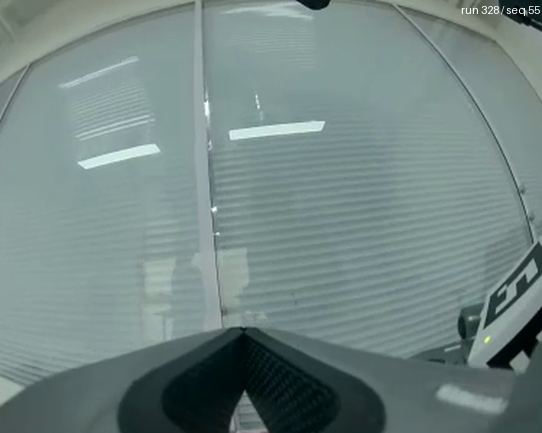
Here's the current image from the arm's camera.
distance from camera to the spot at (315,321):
43.0 centimeters
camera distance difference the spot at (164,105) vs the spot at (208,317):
14.1 centimeters
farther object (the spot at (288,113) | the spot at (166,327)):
The spot at (288,113)
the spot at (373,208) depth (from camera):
50.5 centimeters
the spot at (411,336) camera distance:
43.2 centimeters
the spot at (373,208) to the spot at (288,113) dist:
33.0 centimeters
